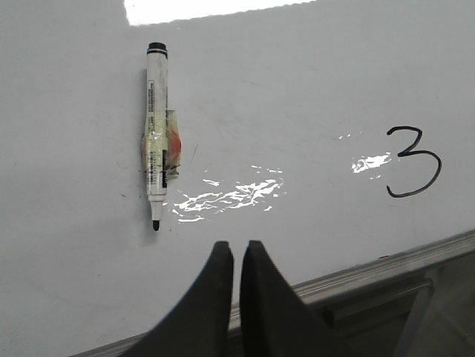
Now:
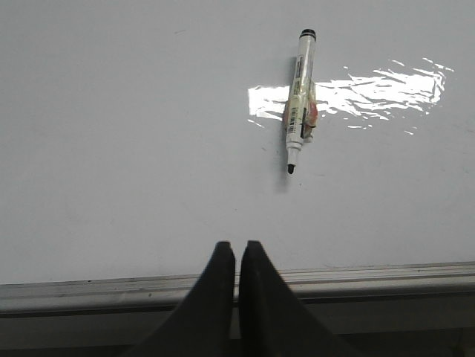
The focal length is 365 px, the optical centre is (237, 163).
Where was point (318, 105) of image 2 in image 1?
[181, 132]
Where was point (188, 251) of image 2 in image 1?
[51, 335]
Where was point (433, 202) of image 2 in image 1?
[302, 221]
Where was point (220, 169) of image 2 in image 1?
[72, 231]
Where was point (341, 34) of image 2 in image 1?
[198, 34]
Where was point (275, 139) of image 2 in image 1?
[136, 181]
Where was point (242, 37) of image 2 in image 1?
[71, 45]
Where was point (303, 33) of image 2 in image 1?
[151, 49]
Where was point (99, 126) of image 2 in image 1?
out of view
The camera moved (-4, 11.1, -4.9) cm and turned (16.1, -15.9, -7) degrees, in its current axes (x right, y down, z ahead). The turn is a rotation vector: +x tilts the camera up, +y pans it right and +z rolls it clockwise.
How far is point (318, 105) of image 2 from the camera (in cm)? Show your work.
In image 1: (181, 132)
Lens distortion: small
Corrected for the turn = (181, 132) rotated by (-16.1, 15.9, 7) degrees = (281, 236)
Disparity in y = 236 - 105 = 131 px
Pixels from centre = 236 - 163 = 73 px
Depth = (focal length · move down - pixels from centre · move ahead) / disparity = (365 · 11.1 - 73 · (-4.9)) / 131 = (4051.5 - (-357.7)) / 131 = 4409.2 / 131 = 33.7 cm
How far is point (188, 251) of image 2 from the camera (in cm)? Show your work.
In image 1: (51, 335)
Lens distortion: small
Corrected for the turn = (51, 335) rotated by (-16.1, 15.9, 7) degrees = (119, 432)
Disparity in y = 432 - 251 = 181 px
Pixels from centre = 432 - 163 = 269 px
Depth = (focal length · move down - pixels from centre · move ahead) / disparity = (365 · 11.1 - 269 · (-4.9)) / 181 = (4051.5 - (-1318.1)) / 181 = 5369.6 / 181 = 29.7 cm
